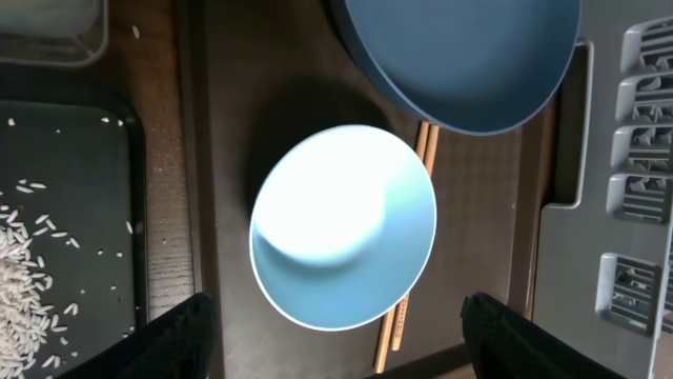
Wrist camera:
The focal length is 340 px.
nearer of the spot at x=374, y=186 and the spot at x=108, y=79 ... The spot at x=108, y=79
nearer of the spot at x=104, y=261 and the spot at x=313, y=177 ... The spot at x=104, y=261
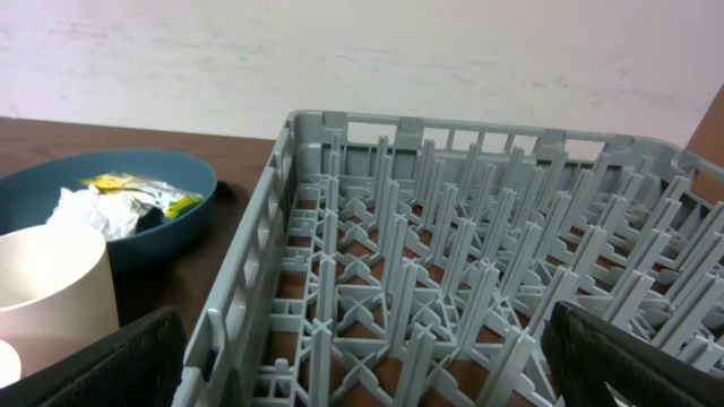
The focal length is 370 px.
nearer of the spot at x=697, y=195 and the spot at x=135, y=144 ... The spot at x=697, y=195
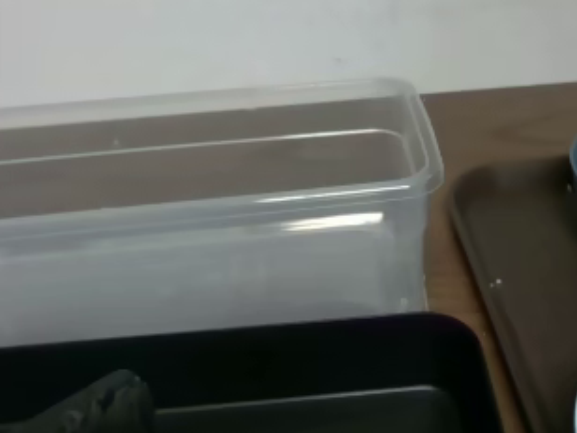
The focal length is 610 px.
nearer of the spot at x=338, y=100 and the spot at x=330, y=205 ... The spot at x=330, y=205
